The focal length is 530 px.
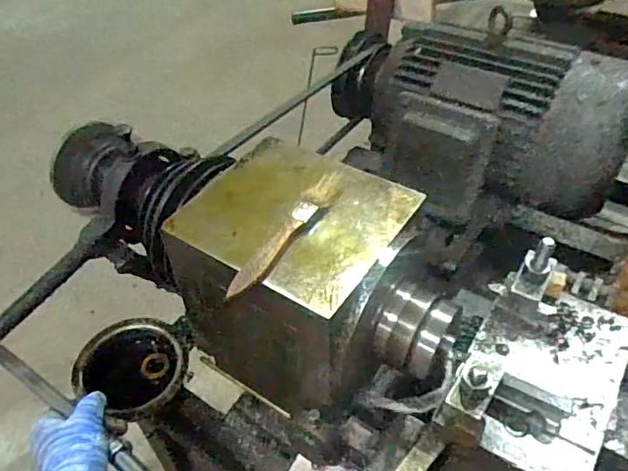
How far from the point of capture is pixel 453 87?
2.139ft

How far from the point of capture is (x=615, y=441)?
467 millimetres

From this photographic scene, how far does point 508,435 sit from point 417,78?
438mm

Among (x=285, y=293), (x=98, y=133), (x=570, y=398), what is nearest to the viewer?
(x=285, y=293)

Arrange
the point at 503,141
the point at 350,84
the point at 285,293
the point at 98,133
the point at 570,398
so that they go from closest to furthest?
the point at 285,293 < the point at 570,398 < the point at 98,133 < the point at 503,141 < the point at 350,84

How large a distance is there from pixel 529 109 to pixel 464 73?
8.6 centimetres

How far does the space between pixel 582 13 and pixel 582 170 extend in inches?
29.90

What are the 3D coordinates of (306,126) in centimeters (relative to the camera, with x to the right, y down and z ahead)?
(-2.7, -35.7, 176.0)

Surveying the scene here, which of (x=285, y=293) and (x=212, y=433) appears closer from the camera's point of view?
(x=285, y=293)

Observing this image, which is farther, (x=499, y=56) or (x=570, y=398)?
(x=499, y=56)

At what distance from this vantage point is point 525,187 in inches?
25.50

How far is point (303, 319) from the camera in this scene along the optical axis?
16.05 inches

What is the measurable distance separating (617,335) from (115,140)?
50.7cm

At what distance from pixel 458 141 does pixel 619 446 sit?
0.33m

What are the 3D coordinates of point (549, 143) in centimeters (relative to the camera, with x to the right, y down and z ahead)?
(26.3, -10.3, 61.4)

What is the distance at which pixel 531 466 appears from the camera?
1.309ft

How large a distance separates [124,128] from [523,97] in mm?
442

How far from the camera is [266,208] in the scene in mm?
463

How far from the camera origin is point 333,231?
0.43 metres

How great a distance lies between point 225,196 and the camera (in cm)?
48.1

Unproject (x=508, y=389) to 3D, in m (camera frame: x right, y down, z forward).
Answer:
(0.149, 0.118, 0.420)

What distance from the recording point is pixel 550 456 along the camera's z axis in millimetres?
407

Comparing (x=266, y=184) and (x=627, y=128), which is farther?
(x=627, y=128)
